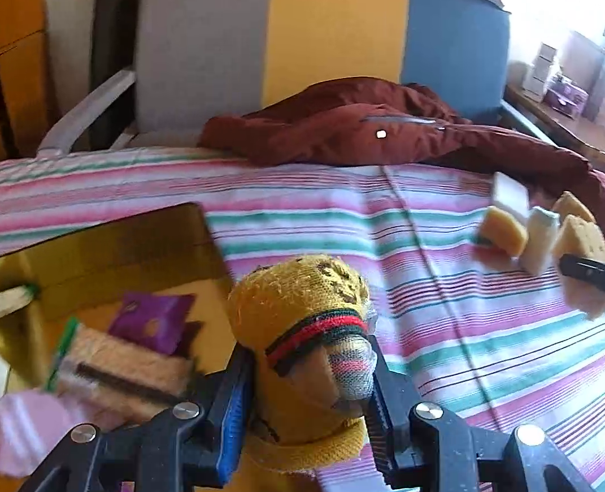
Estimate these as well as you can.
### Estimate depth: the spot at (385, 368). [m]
0.094 meters.

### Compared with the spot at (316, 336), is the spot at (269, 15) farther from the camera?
Yes.

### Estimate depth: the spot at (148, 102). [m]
0.864 meters.

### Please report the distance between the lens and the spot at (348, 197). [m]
0.406 meters.

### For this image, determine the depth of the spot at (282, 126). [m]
0.392 meters.

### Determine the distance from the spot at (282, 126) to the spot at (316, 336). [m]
0.347 meters.

